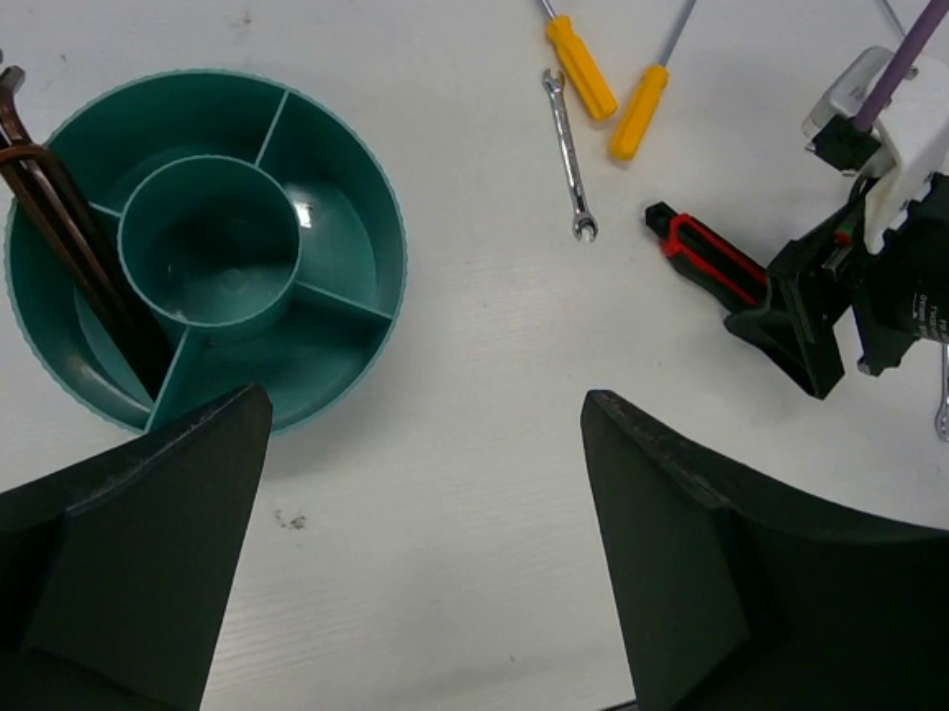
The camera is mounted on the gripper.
how far left or right do the fingers have to go to be in line with the small silver wrench located at (571, 156)
Measure in millimeters. Tell me briefly.
Answer: Looks like 79mm right.
How far must the fingertips go to be at the teal bowl located at (376, 220)? Measure in millimeters. Tell me briefly.
Answer: 167mm from the fingertips.
What depth does the camera see the small silver wrench located at (571, 156) at? Measure in millimeters. Tell me briefly.
Answer: The depth is 392mm.
